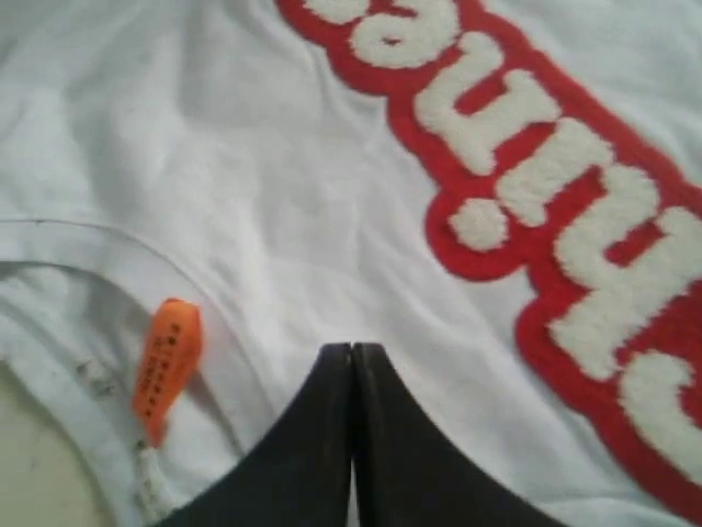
[INFO] the ribbed collar seen at x=110, y=248 camera range: 0.228 m
[INFO] the orange neck tag seen at x=166, y=356 camera distance: 0.174 m
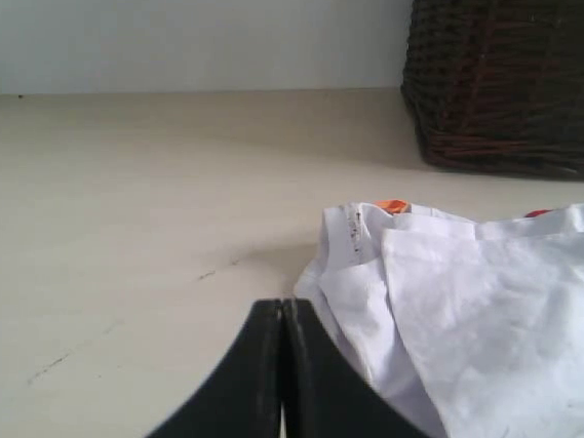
[INFO] the orange tag seen at x=393, y=205 camera range: 0.405 m
[INFO] the shirt seen at x=487, y=328 camera distance: 0.315 m
